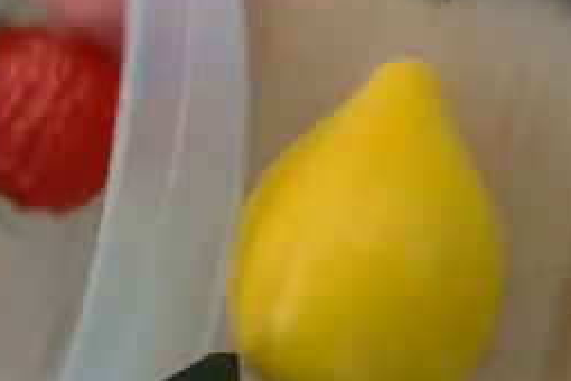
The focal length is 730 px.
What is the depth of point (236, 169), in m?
0.14
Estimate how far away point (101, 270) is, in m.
0.15
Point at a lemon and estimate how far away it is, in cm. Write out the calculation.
Location: (366, 274)
Edge pixels: (232, 332), (487, 196)
Apparent size = sqrt((487 - 232)^2 + (332 - 196)^2) = 289 px
True size ≈ 4.4 cm
Distance from the camera = focal length * true size / apparent size = 730 * 4.4 / 289 = 11.1 cm
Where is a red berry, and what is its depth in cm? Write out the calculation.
Location: (48, 70)
Edge pixels: (50, 32), (50, 211)
Apparent size = 211 - 32 = 179 px
True size ≈ 2.9 cm
Distance from the camera = focal length * true size / apparent size = 730 * 2.9 / 179 = 11.8 cm
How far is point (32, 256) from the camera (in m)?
0.15
